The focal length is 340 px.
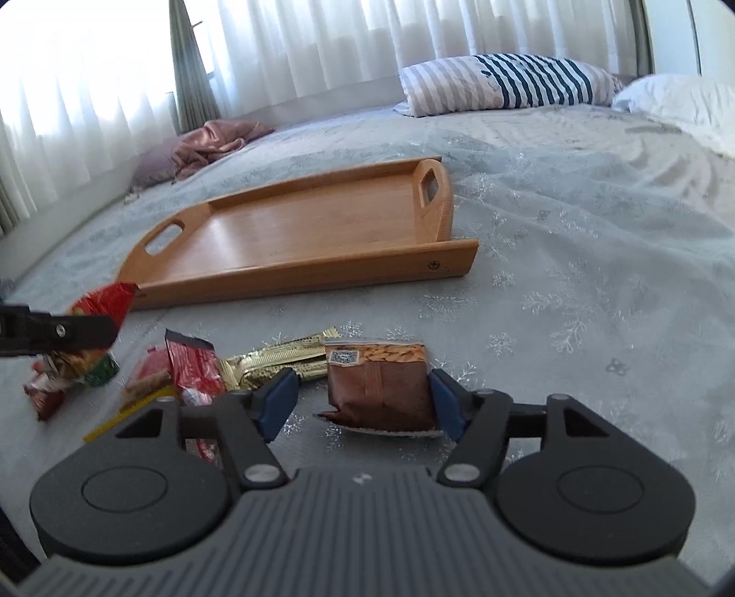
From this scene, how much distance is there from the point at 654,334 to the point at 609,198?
0.17 m

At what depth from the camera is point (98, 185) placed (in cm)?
99.9

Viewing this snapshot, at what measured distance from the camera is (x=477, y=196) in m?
0.31

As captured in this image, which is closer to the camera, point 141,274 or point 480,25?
point 141,274

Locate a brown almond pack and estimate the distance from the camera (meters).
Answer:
[381,386], 0.123 meters

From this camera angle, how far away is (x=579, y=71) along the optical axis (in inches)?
34.90

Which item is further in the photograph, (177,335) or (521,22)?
(521,22)

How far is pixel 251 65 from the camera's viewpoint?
4.596 feet

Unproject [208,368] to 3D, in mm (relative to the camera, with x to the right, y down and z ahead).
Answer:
(-91, 44, 181)

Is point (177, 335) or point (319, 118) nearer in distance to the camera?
point (177, 335)

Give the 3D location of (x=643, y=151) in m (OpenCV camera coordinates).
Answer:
(0.510, -0.259, 0.428)

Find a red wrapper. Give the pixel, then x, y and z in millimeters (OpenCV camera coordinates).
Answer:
(193,368), at (-99, 43, 177)

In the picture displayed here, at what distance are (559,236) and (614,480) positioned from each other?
0.22 meters

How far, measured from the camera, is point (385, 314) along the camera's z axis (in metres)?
0.21

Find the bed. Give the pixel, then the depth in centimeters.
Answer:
(574, 276), 19.5 centimeters

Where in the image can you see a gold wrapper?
(276,361)

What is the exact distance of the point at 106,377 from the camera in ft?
0.67

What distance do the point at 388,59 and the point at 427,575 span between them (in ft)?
5.61

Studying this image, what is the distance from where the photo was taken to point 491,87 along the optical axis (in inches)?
36.66

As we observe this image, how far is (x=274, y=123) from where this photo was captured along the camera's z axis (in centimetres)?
158.4

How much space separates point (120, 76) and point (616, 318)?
1.71 m
